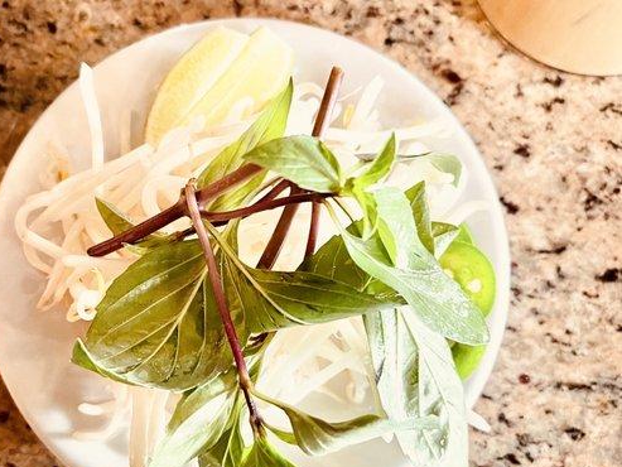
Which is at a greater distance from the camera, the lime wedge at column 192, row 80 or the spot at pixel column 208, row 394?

The lime wedge at column 192, row 80 lies farther out.

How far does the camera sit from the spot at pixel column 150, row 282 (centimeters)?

Somewhere near 44.6 cm.

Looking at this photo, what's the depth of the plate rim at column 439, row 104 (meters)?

0.539 m or so.

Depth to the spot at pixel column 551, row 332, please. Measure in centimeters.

The depth is 56.6 cm.

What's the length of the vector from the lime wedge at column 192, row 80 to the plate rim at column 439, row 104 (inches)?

Around 3.4 in, point to point.

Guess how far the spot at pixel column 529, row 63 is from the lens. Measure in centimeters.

Close to 57.9 cm.

